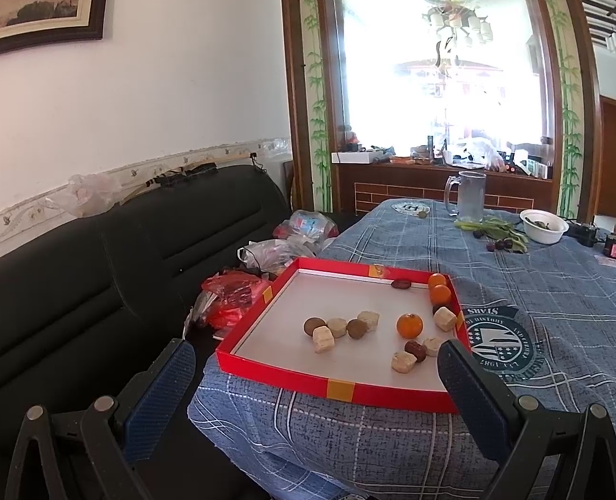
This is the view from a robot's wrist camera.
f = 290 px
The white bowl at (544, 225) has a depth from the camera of 58.1 cm.
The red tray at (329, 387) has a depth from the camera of 24.6 cm.
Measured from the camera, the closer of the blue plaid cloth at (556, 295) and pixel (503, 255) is the blue plaid cloth at (556, 295).
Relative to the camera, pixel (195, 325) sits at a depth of 91.4 cm.
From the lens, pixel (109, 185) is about 84.8 cm away.
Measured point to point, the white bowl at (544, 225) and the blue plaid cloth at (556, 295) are 31.5 cm apart.
